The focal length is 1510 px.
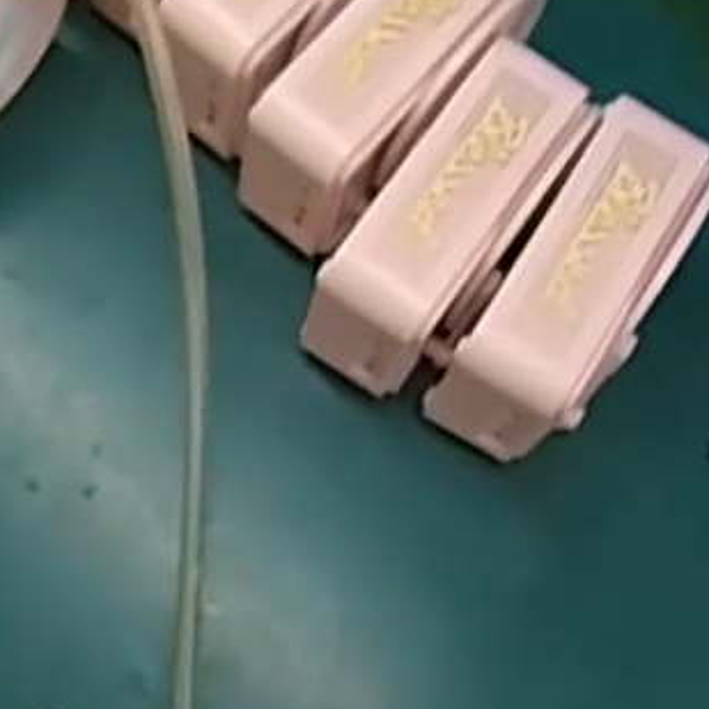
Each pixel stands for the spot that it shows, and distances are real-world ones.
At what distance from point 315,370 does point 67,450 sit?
10.9cm

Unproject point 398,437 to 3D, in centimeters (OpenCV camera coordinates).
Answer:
(1.8, 3.5, 63.3)

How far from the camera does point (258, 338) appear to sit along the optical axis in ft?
2.096

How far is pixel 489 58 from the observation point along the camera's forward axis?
1.924 feet

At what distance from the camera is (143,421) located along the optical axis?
2.056ft

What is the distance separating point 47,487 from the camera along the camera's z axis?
2.031 feet

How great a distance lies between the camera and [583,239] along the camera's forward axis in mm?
566

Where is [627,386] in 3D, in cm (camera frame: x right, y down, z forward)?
(11.4, 1.4, 65.0)

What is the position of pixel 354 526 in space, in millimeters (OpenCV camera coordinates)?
(0, 71, 628)

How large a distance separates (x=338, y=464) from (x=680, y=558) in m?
0.146

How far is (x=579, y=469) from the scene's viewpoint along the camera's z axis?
0.640 metres

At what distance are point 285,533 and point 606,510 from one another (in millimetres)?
134

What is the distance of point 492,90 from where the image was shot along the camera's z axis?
57.9 centimetres

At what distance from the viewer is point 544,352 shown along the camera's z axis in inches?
21.82

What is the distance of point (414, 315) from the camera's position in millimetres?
558

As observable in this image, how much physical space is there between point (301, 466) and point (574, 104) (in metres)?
0.180

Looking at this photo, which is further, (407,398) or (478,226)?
(407,398)

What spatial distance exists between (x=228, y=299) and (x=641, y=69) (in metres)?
0.213

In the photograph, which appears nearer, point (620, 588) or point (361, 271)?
point (361, 271)

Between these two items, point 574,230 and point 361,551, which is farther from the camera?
point 361,551

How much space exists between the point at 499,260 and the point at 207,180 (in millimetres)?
148
